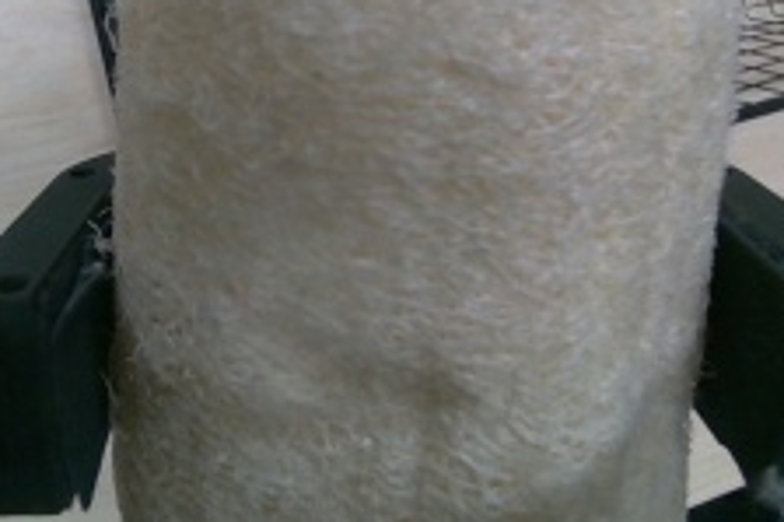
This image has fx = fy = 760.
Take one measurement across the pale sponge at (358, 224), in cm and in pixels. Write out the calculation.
Actual size ≈ 5.7 cm
Endpoints: (118, 222), (713, 227)
Size in the image = √((713 − 118)² + (227 − 222)²) = 595 px
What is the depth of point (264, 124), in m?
0.064
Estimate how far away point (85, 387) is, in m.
0.074
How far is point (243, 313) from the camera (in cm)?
6.8
